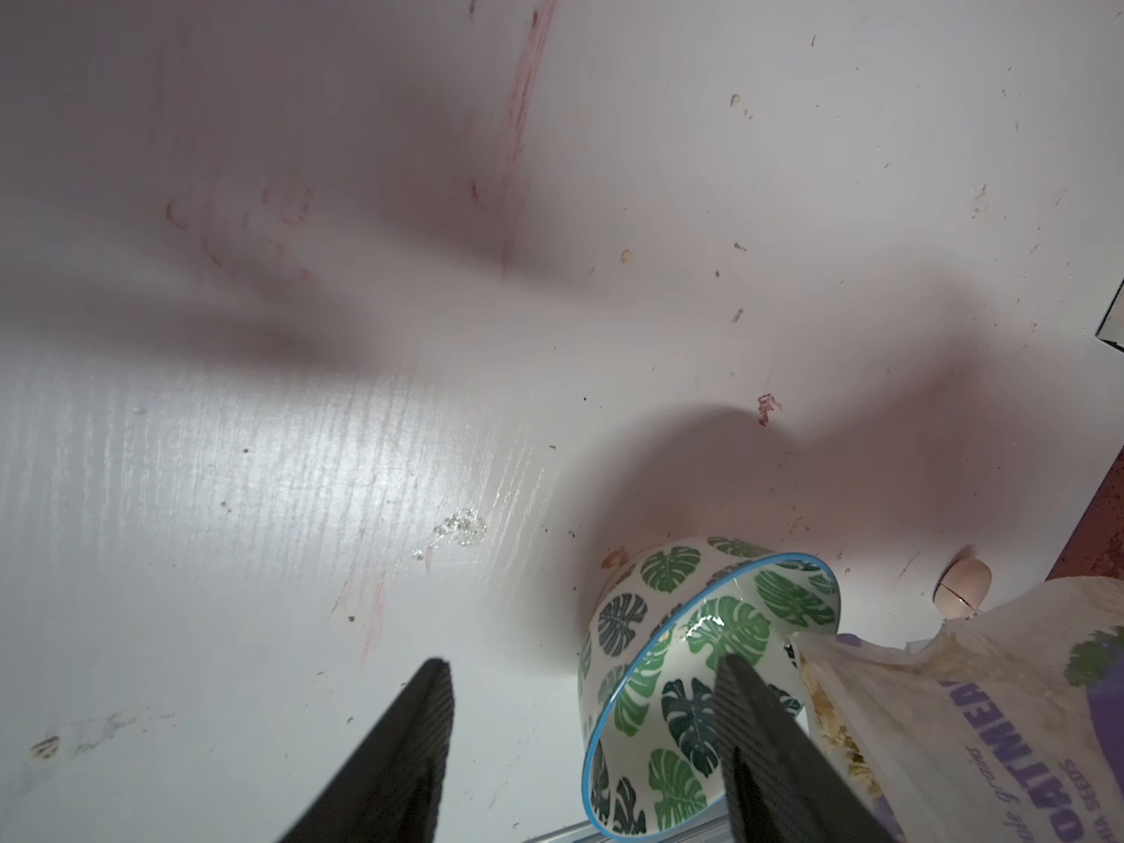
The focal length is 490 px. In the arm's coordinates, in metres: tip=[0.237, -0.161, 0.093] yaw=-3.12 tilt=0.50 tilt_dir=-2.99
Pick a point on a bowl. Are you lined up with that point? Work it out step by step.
Bowl: pixel (650, 725)
Going straight down, the gripper lands at: (463, 471)
Gap right in the image ≈ 0.065 m
Gap up in the image ≈ -0.130 m
Image right, in the arm's axes = (cos(yaw), sin(yaw)) = (cos(-3.12), sin(-3.12)) = (-1.000, -0.022)
Image up, in the arm's axes = (-sin(yaw), cos(yaw)) = (0.022, -1.000)
Move = gap right × image right + gap up × image up = 0.065 × (-1.000, -0.022) + (-0.130) × (0.022, -1.000) = (-0.068, 0.129) m
New position = tip + move = (0.237, -0.161) + (-0.068, 0.129) = (0.169, -0.032) m
Distance to move = √((-0.068)² + 0.129²) = 0.146 m
Lined up (within 0.02 m)? 0.146 ≥ 0.02, so no
